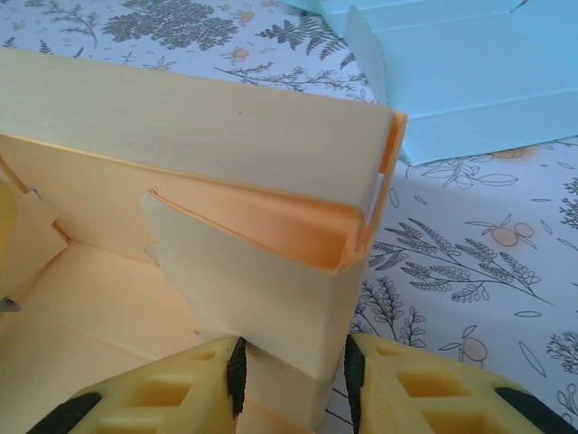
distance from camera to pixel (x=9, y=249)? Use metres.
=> 0.14
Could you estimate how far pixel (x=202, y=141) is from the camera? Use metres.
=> 0.07
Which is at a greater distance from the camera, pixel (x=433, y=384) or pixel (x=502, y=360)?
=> pixel (x=502, y=360)
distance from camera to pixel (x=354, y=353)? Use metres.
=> 0.08
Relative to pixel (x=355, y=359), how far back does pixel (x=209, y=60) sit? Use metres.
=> 0.19
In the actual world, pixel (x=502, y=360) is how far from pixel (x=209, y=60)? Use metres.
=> 0.26
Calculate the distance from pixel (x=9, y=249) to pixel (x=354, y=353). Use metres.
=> 0.14
